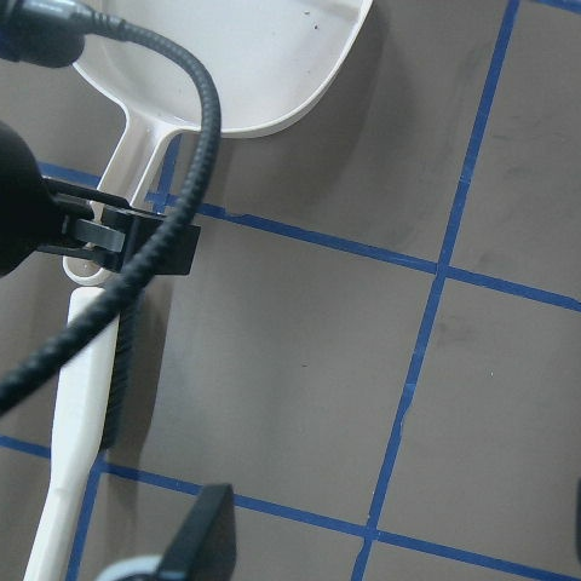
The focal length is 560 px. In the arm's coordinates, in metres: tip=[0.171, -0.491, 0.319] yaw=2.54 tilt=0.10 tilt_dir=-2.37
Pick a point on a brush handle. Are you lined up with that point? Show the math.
Brush handle: at (85, 378)
Spot straight below the gripper: (371, 357)
Error right in the image ≈ -0.219 m
Error up in the image ≈ -0.003 m
Image right, in the arm's axes = (cos(yaw), sin(yaw)) = (cos(2.54), sin(2.54)) = (-0.824, 0.566)
Image up, in the arm's axes = (-sin(yaw), cos(yaw)) = (-0.566, -0.824)
Move = error right * image right + error up * image up = -0.219 * (-0.824, 0.566) + (-0.003) * (-0.566, -0.824) = (0.182, -0.121) m
New position = tip + move = (0.171, -0.491) + (0.182, -0.121) = (0.353, -0.612) m
Length of the move = sqrt(0.182^2 + (-0.121)^2) = 0.219 m
Lined up (within 0.02 m)? 0.219 >= 0.02, so no
